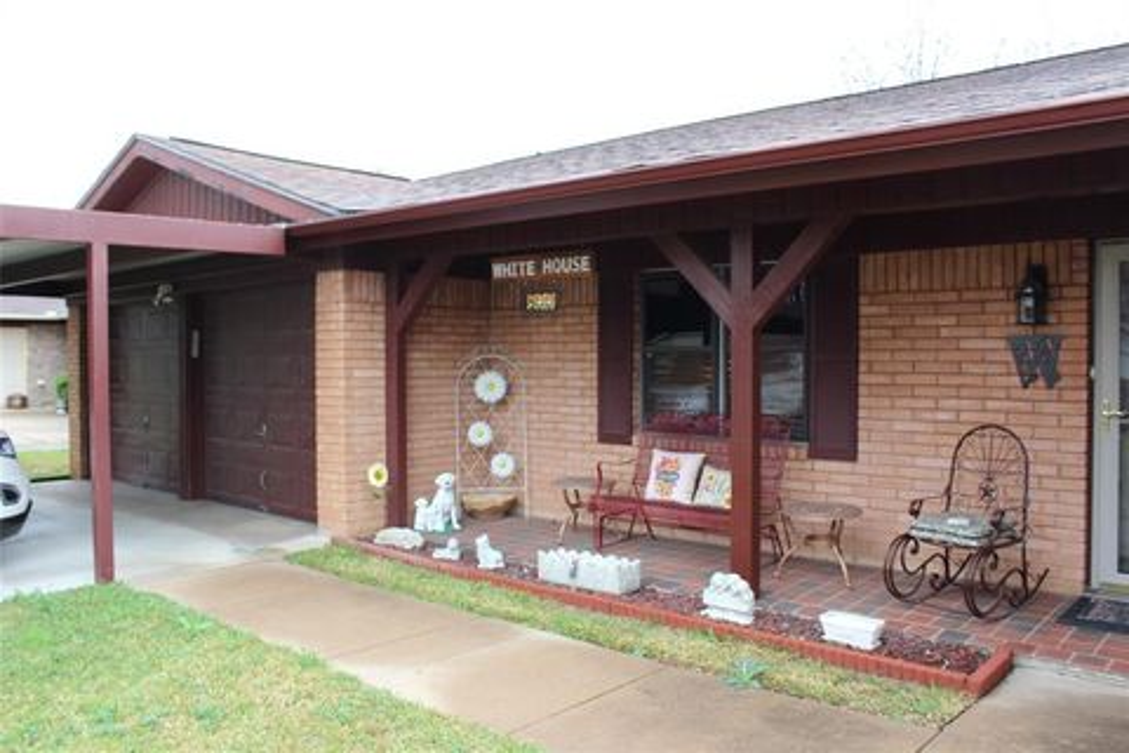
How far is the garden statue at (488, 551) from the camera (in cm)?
641.8
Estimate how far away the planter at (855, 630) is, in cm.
460.9
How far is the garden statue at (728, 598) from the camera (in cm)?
507.4
